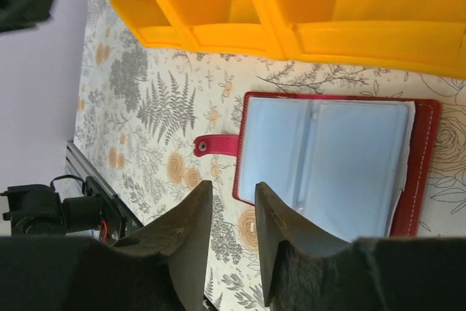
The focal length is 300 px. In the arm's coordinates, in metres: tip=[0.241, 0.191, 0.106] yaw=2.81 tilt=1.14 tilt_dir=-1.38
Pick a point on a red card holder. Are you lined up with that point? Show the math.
Red card holder: at (216, 143)
Spot straight below the gripper: (328, 179)
Error right in the image ≈ -0.121 m
Error up in the image ≈ 0.031 m
Image right, in the arm's axes = (cos(yaw), sin(yaw)) = (cos(2.81), sin(2.81)) = (-0.946, 0.326)
Image up, in the arm's axes = (-sin(yaw), cos(yaw)) = (-0.326, -0.946)
Move = error right × image right + error up × image up = -0.121 × (-0.946, 0.326) + 0.031 × (-0.326, -0.946) = (0.104, -0.069) m
New position = tip + move = (0.241, 0.191) + (0.104, -0.069) = (0.345, 0.122) m
Distance to move = √(0.104² + (-0.069)²) = 0.125 m
Lined up (within 0.02 m)? 0.125 ≥ 0.02, so no
